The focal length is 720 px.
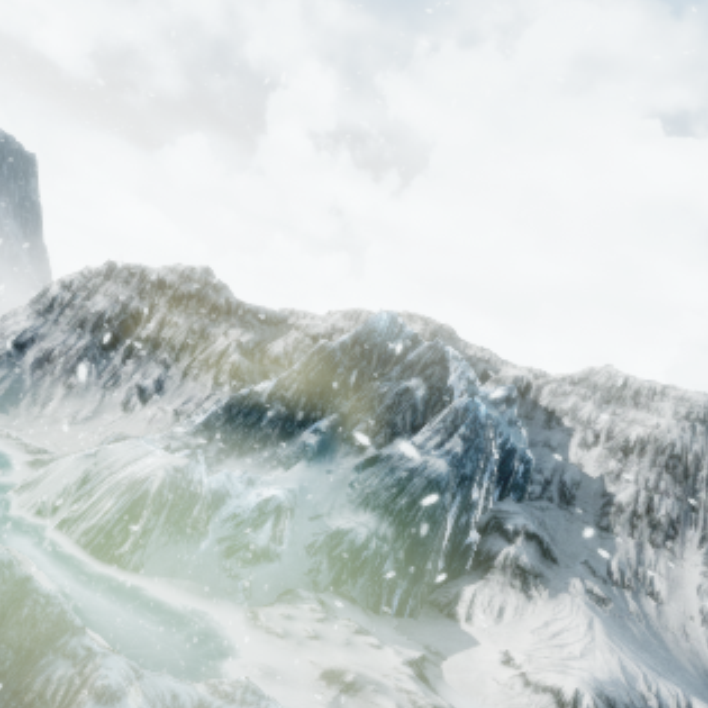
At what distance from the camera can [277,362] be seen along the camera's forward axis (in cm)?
1837

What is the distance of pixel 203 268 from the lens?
1977cm

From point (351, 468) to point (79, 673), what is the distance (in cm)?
930

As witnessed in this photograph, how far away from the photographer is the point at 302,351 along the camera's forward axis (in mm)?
19133

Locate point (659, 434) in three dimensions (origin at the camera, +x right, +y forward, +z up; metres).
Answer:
(5.99, 15.73, -1.73)

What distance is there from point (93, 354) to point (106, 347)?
0.42 metres

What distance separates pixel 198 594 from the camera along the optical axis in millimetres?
8505

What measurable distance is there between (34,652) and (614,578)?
11.4 meters

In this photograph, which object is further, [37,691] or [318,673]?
[318,673]

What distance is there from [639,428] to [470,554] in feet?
18.4

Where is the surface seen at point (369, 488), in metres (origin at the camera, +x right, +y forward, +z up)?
(0.21, 12.74, -2.42)

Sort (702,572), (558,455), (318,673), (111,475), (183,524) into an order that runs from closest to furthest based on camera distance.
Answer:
(318,673) → (183,524) → (111,475) → (702,572) → (558,455)

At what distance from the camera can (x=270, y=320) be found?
1988 centimetres

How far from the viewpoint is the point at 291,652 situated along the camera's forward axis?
7846 mm

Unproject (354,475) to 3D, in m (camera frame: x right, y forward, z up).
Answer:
(-0.07, 13.01, -2.23)

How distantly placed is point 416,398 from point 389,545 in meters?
4.24

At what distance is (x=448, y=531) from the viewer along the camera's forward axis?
12.4m

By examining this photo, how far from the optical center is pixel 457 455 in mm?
13409

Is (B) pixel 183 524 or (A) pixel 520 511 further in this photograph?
(A) pixel 520 511

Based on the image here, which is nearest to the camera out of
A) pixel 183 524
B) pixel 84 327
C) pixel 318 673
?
pixel 318 673

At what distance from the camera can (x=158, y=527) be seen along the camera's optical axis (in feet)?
29.2

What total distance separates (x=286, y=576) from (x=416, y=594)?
2.38 metres

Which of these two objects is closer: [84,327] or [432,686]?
[432,686]
